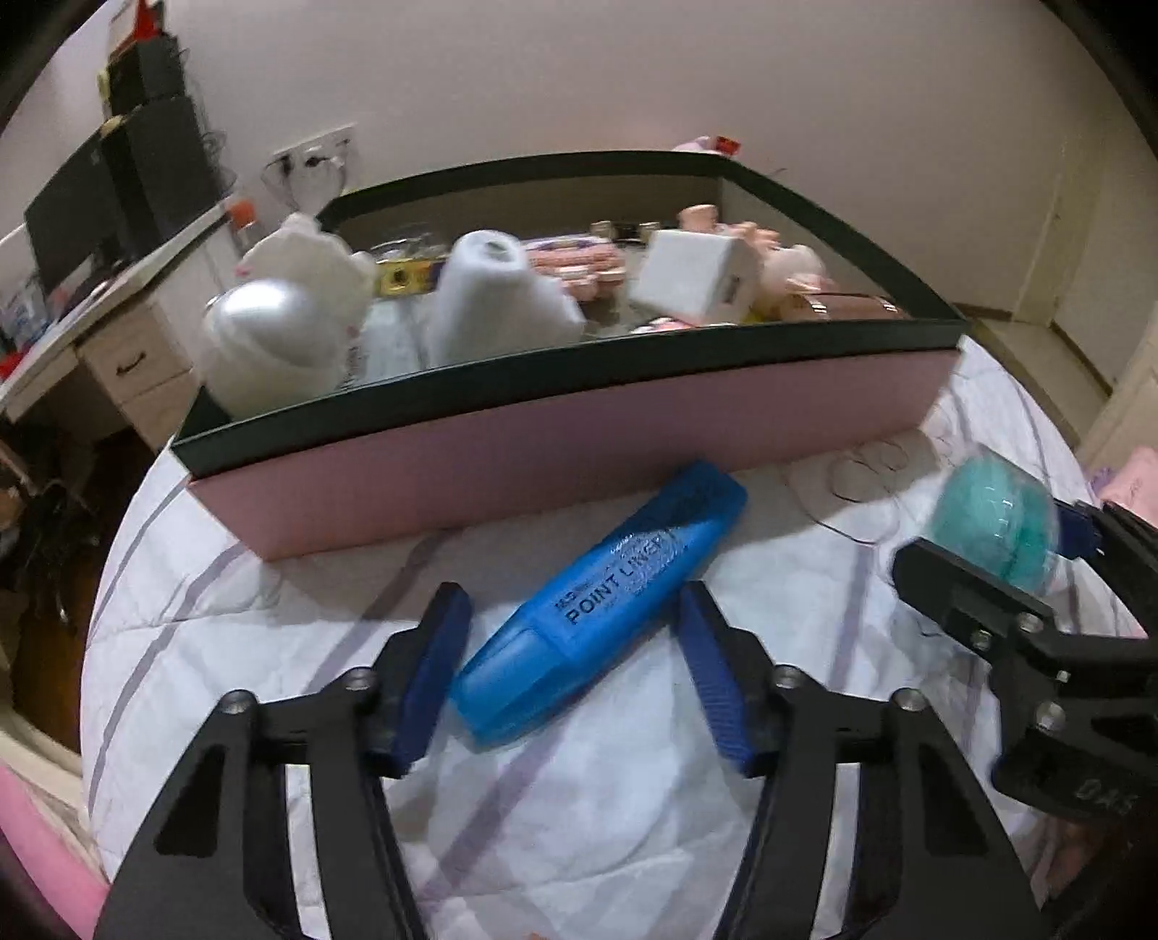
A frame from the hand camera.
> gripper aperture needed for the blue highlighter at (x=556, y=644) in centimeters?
Close to 2.4 centimetres.
